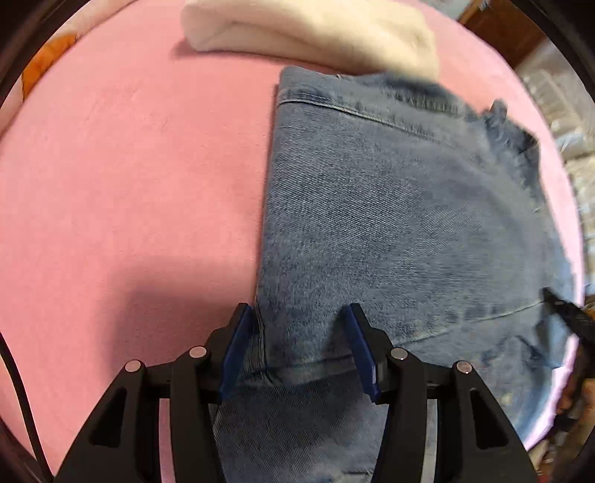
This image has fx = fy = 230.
i need the depth for pixel (350, 302)
(Unit: metres) A rough figure will do. Answer in a sentence.

Relative to the camera, pixel (350, 302) sits at a depth of 0.11 meters.

i need the depth for pixel (486, 191)
(Unit: metres) A rough figure will do. Answer in a sentence.

Relative to the camera, pixel (486, 191) sits at a depth of 0.16 meters.

i need the depth for pixel (305, 211)
(Unit: metres) A rough figure will do. Answer in a sentence.

Relative to the camera, pixel (305, 211) sits at a depth of 0.12 meters.

